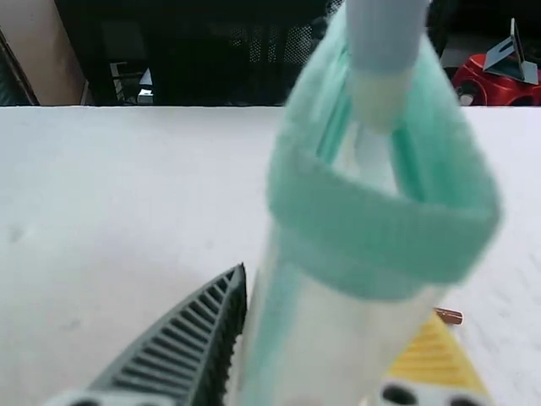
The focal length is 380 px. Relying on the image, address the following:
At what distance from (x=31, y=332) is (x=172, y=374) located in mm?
223

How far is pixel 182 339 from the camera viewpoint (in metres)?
0.093

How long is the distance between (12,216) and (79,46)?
3.563 feet

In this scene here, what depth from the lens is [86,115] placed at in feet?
1.459

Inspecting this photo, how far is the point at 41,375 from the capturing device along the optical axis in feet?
0.766

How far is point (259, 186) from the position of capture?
1.249 feet

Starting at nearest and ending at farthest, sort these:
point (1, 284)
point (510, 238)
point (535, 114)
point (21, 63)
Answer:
1. point (1, 284)
2. point (510, 238)
3. point (535, 114)
4. point (21, 63)

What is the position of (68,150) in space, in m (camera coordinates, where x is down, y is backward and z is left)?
(-0.053, -0.395, 0.208)

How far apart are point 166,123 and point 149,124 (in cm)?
2.0

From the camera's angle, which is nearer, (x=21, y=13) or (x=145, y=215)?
(x=145, y=215)

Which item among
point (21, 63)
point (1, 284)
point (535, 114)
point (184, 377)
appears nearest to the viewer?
point (184, 377)

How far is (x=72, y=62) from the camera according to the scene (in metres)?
1.158

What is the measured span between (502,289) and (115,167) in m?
0.366

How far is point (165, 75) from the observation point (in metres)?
0.628

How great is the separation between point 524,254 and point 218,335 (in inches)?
13.47

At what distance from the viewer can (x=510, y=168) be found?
0.440 meters

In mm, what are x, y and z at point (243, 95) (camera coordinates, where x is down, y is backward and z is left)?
(-178, -635, 46)

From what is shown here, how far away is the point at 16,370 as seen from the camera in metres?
0.234

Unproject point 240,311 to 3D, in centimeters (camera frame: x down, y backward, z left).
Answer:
(3.4, -11.9, 0.9)

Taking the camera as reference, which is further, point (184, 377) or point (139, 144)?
point (139, 144)

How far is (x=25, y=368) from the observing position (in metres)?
0.236

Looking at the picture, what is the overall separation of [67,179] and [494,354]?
0.385m
